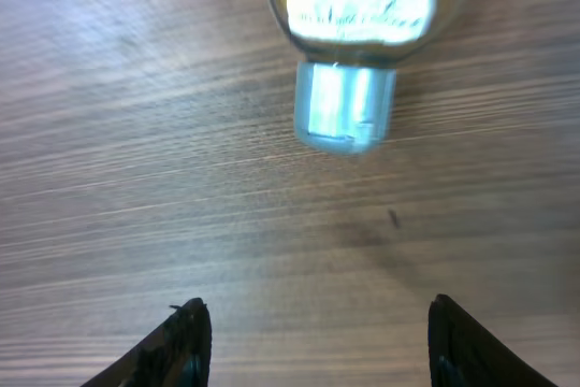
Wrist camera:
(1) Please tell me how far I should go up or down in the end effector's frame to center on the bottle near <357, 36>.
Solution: The gripper should go 2.7 inches up.
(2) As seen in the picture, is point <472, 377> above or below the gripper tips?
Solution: Point <472, 377> appears below the gripper tips in the picture.
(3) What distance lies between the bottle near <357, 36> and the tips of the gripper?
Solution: Distance is 3.0 inches.
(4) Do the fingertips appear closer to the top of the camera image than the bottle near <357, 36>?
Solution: No.
